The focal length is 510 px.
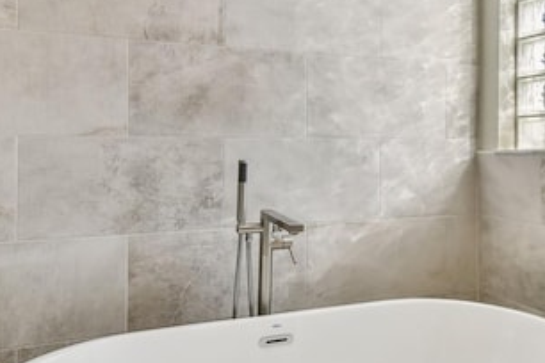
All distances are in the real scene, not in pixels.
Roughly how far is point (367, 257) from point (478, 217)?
518 millimetres

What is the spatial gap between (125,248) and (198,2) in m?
0.79

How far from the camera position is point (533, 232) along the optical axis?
180 centimetres

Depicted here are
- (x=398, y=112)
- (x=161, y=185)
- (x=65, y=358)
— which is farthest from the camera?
(x=398, y=112)

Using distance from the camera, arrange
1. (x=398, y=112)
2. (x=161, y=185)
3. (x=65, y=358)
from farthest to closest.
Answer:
(x=398, y=112)
(x=161, y=185)
(x=65, y=358)

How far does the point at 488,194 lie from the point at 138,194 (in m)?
1.32

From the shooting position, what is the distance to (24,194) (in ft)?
4.70

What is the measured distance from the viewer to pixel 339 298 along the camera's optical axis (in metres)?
1.83

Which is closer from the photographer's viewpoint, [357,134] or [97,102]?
[97,102]

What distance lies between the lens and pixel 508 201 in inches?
74.6

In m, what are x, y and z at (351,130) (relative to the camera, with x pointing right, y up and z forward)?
(0.28, 0.18, 1.79)

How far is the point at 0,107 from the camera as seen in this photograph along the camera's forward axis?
139 centimetres

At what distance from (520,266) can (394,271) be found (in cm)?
45

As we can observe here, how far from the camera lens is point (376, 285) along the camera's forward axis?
1.88m

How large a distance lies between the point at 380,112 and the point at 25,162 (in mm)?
1172

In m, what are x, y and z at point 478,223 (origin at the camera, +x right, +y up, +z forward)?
(0.81, -0.16, 2.03)

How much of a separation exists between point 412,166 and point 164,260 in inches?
37.5

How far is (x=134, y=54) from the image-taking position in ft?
4.94

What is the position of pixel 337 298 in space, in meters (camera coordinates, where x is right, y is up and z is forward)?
(0.23, -0.40, 1.83)

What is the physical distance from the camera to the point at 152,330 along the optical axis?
4.88 ft

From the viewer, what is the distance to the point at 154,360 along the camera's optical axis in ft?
4.59

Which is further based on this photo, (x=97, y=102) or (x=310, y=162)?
(x=310, y=162)
